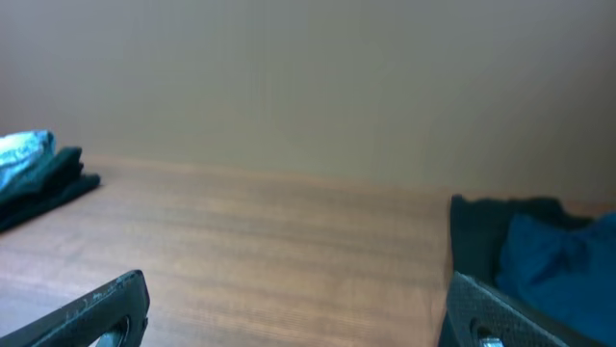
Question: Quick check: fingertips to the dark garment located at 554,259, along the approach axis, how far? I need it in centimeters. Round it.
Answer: approximately 22 centimeters

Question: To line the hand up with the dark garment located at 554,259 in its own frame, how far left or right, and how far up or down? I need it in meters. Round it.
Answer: 0.29 meters right; 0.17 meters down

